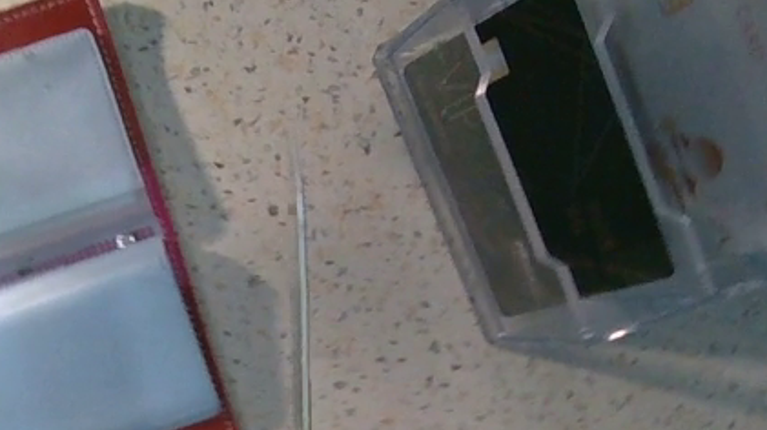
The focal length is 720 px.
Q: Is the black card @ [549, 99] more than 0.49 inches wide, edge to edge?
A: Yes
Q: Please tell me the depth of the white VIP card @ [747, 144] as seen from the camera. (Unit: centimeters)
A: Approximately 18.7 centimeters
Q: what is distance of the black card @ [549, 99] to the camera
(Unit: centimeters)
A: Approximately 19.6 centimeters
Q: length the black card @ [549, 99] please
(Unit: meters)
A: Approximately 0.084 meters
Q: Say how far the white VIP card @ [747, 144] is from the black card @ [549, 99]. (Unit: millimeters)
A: Approximately 53 millimeters
